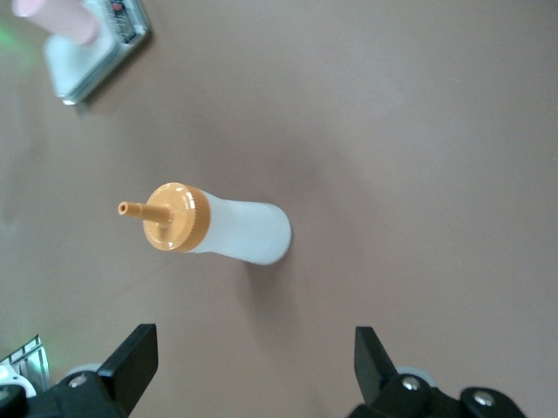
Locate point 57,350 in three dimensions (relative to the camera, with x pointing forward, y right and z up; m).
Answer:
(0.515, -0.346, -0.216)

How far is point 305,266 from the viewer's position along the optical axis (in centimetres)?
36.0

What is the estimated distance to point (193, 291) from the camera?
1.375ft

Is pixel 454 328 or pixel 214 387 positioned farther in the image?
pixel 214 387

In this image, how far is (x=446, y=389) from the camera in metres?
0.285

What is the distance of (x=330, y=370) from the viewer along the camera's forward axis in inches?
12.98

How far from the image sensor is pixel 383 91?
0.355m

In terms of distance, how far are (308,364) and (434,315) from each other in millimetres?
133

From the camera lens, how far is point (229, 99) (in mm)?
448

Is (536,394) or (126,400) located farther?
(536,394)

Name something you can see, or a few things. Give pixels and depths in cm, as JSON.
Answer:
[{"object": "sauce bottle", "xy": [219, 229], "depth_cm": 26.1}, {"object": "grey kitchen scale", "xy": [96, 52], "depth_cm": 54.0}, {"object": "pink cup", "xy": [57, 16], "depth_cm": 48.7}]

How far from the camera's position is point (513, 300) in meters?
0.276

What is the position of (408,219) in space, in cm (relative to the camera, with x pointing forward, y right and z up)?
(32.2, 12.2, -0.9)

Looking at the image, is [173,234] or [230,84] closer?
[173,234]

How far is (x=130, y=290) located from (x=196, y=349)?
138mm

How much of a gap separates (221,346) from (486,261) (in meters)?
0.288

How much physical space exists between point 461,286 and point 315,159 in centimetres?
19.1

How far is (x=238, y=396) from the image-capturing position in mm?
368
